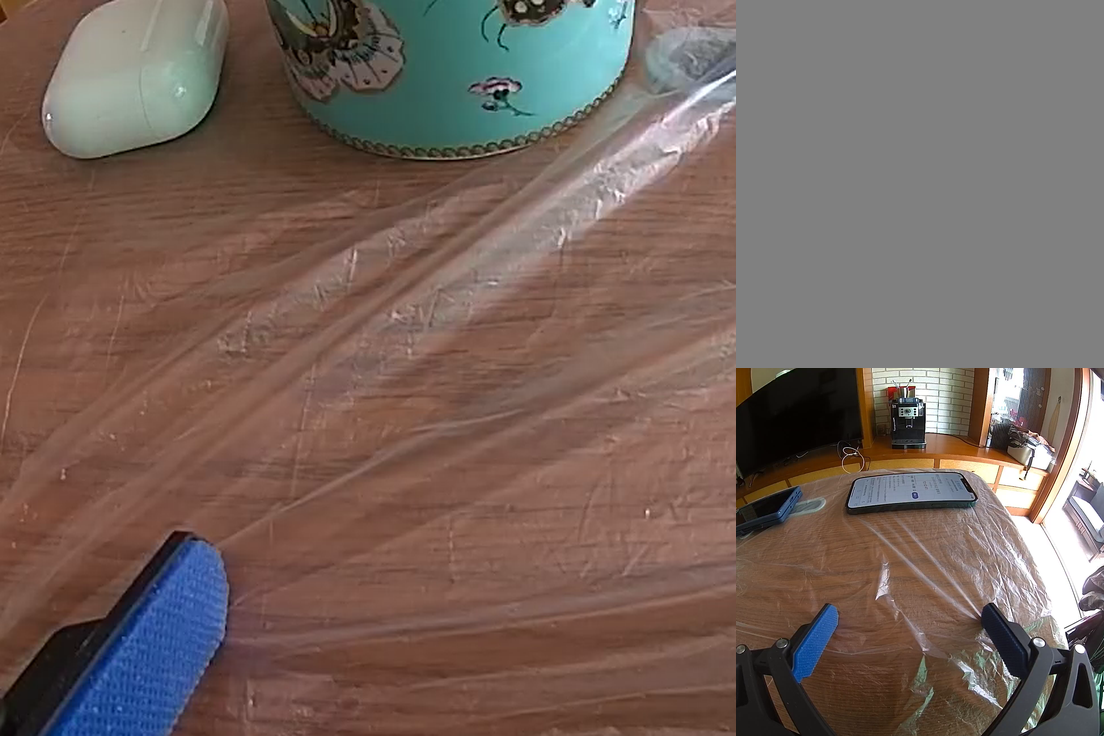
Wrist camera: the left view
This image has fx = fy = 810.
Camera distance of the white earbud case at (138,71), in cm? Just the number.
17.5

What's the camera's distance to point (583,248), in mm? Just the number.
142

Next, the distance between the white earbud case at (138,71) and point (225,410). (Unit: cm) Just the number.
8.9

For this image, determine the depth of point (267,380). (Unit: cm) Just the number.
14.0

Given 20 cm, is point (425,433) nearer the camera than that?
Yes.

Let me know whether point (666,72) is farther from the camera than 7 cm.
Yes.

